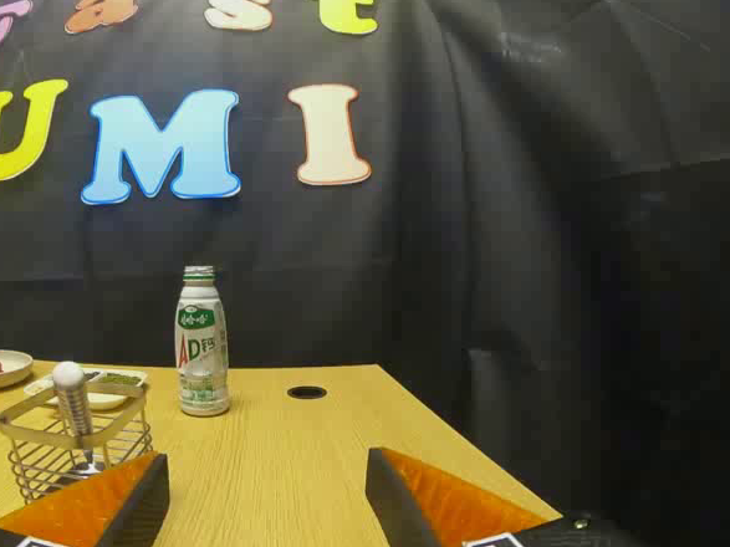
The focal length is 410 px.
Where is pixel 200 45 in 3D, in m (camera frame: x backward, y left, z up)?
(-0.808, 0.365, 0.669)

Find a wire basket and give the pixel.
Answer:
[77,446]

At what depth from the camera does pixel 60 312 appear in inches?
26.45

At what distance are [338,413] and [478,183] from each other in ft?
2.099

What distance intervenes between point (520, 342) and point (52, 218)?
39.50 inches

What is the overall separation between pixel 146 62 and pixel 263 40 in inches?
11.81

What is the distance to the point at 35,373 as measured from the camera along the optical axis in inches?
19.07

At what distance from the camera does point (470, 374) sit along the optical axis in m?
0.807

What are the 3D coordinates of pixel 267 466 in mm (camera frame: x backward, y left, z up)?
(-299, 74, -186)

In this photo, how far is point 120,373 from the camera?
1.657 feet

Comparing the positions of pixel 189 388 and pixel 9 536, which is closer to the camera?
pixel 9 536

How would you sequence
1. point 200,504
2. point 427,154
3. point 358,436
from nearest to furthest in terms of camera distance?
point 200,504 → point 358,436 → point 427,154

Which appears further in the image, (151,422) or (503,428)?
(503,428)

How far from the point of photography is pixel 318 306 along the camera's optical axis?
2.743 feet

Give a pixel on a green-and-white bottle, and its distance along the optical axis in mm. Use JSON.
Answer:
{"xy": [200, 343], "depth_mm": 411}

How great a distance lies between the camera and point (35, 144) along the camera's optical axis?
67.2cm

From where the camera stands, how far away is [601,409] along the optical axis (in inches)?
21.30

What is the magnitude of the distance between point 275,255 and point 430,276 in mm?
338

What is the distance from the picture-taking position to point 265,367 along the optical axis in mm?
798
